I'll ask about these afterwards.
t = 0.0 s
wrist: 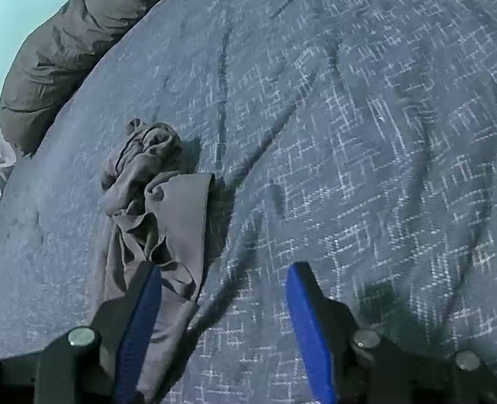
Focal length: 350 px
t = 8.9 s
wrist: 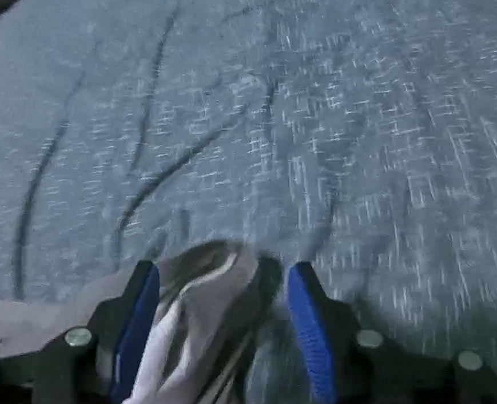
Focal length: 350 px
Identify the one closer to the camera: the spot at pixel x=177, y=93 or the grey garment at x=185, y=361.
The grey garment at x=185, y=361

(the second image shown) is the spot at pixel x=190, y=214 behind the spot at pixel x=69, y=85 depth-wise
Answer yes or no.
No

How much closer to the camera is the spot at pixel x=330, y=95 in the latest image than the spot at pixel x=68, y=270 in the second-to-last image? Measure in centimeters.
12.2 centimetres

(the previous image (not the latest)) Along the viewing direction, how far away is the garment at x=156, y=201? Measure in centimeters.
~24.5 centimetres

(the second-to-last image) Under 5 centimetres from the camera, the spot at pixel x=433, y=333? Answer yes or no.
No

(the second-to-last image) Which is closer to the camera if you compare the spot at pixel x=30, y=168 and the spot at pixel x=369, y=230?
The spot at pixel x=369, y=230

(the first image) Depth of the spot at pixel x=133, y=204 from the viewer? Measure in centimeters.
~25.2 centimetres

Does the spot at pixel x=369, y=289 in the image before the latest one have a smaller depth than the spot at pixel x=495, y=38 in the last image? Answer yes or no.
Yes

